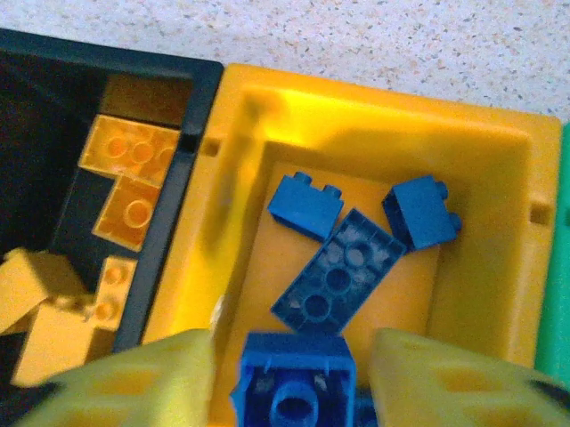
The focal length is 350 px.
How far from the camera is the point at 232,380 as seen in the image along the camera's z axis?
0.179 metres

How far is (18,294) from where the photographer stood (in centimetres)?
17.1

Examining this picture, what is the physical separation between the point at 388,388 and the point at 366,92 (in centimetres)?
9.4

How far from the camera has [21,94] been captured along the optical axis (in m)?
0.170

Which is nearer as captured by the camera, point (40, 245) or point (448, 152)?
point (448, 152)

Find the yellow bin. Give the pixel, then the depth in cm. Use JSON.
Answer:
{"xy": [374, 99], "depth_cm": 12.2}

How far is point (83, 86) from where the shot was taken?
0.539 ft

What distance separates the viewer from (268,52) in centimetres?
21.9

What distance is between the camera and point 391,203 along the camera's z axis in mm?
176

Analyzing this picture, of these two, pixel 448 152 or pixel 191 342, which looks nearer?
pixel 191 342

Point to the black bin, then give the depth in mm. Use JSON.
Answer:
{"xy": [191, 151], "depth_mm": 127}

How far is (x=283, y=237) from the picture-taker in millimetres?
192

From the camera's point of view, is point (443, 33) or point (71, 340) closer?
point (71, 340)

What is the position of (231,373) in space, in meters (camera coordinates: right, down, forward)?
(-0.029, 0.081, 0.180)

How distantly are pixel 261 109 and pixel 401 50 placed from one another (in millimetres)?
121

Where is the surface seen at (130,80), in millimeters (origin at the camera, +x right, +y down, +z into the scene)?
(-66, -58, 146)

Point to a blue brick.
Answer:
[294, 391]

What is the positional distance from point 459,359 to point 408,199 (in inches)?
3.83

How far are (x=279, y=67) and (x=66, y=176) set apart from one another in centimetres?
14.6

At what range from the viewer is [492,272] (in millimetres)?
122
